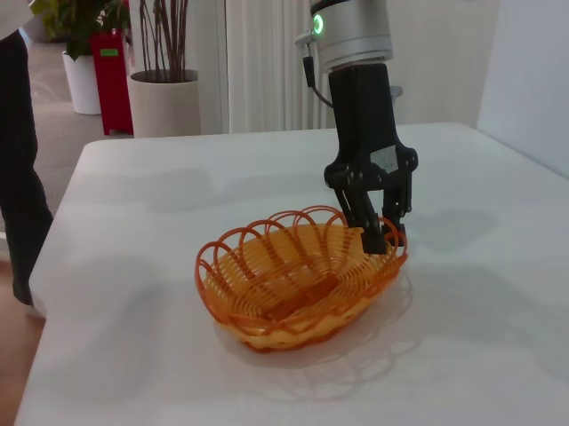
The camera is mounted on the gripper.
[request] Estimate depth: the spot at (100, 39). [millimetres]
[reply] 2747mm
[request] What distance is the spot at (11, 45) from the camera at, in millimetres?
[reply] 1182mm
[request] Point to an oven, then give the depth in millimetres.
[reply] The camera can't see the oven from here.
[request] Work out which of the basket at (293, 280) and the spot at (22, 72) is closer to the camera.
[reply] the basket at (293, 280)
